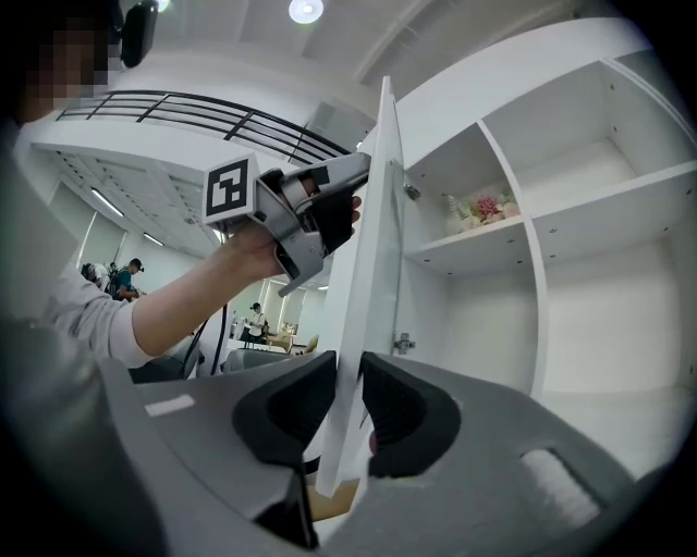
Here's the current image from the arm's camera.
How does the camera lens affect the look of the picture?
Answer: The wide-angle lens bends straight lines and leaves the corners dark.
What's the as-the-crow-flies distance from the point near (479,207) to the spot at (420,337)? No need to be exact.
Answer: 335 millimetres
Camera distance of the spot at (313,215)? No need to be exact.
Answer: 174 millimetres
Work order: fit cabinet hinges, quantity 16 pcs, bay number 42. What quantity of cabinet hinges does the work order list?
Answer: The work order lists 16 pcs of cabinet hinges.
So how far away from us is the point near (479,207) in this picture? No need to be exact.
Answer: 273 millimetres
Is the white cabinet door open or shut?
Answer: Open
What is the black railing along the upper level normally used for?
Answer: Stopping people from falling
